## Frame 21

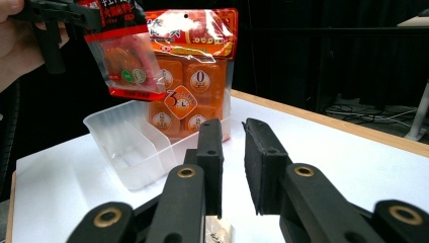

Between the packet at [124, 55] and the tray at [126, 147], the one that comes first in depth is the packet.
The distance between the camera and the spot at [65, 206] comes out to 32.1 centimeters.
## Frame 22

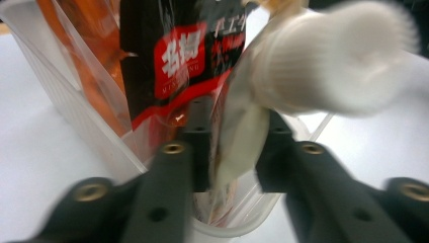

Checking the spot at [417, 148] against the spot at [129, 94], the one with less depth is the spot at [129, 94].
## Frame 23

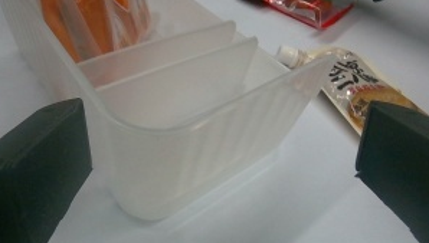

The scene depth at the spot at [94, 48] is 18.0 centimeters.
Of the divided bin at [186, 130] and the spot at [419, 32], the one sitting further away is the spot at [419, 32].
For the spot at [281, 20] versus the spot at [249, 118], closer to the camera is the spot at [249, 118].
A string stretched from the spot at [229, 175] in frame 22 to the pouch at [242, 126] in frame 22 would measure 2.2 centimeters.
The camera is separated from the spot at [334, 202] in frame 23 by 21.3 centimeters.
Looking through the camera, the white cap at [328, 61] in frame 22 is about 5.4 centimeters away.
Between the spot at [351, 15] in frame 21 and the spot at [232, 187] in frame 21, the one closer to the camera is the spot at [232, 187] in frame 21.
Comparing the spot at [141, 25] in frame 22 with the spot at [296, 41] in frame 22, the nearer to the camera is the spot at [296, 41] in frame 22.
